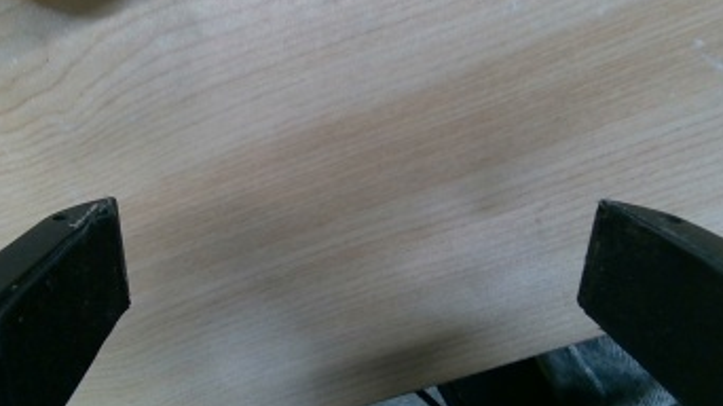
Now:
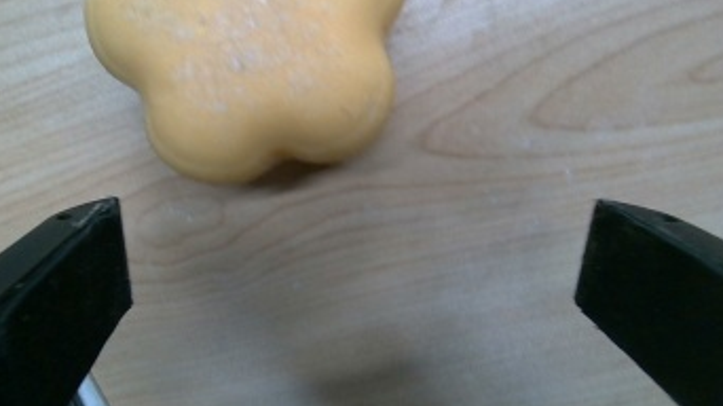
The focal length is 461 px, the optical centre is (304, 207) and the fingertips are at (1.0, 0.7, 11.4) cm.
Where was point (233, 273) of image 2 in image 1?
[68, 114]
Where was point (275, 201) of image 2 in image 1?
[92, 31]
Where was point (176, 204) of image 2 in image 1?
out of view
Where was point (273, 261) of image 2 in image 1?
[106, 95]
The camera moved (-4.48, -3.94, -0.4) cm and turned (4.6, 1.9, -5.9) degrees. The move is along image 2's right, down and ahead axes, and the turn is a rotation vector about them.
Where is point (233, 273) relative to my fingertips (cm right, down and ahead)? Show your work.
Match in image 1: (68, 114)
Lens distortion: small
With the camera's turn undone = (68, 114) rotated by (-4.6, -1.9, 5.9) degrees = (61, 126)
Parallax in x = 61 - 233 = -172 px
Pixels from centre = 61 - 304 = -243 px
Depth = (focal length * move right - pixels from centre * move ahead) / parallax = (461 * (-4.48) - (-243) * (-0.4)) / (-172) = (-2065.28 - 97.2) / (-172) = -2162.48 / (-172) = 12.6 cm
Right of the camera = (x - centre x) * depth / focal length = (233 - 304) * 12.6 / 461 = -1.9 cm
Down from the camera = (y - centre y) * depth / focal length = (273 - 207) * 12.6 / 461 = 1.8 cm
From the fingertips = (right, down, depth) - fingertips = (-1.9, 1.8, 12.6) - (1.0, 0.7, 11.4) = (-2.9, 1.1, 1.2) cm
Would closing now pinch that exact spot? maybe
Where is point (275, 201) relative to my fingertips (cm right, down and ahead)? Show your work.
Match in image 1: (92, 31)
Lens distortion: small
With the camera's turn undone = (92, 31) rotated by (-4.6, -1.9, 5.9) degrees = (97, 49)
Parallax in x = 97 - 275 = -178 px
Pixels from centre = 97 - 304 = -207 px
Depth = (focal length * move right - pixels from centre * move ahead) / parallax = (461 * (-4.48) - (-207) * (-0.4)) / (-178) = (-2065.28 - 82.8) / (-178) = -2148.08 / (-178) = 12.1 cm
Right of the camera = (x - centre x) * depth / focal length = (275 - 304) * 12.1 / 461 = -0.8 cm
Down from the camera = (y - centre y) * depth / focal length = (201 - 207) * 12.1 / 461 = -0.2 cm
From the fingertips = (right, down, depth) - fingertips = (-0.8, -0.2, 12.1) - (1.0, 0.7, 11.4) = (-1.8, -0.9, 0.7) cm
Would closing now pinch that exact spot? maybe
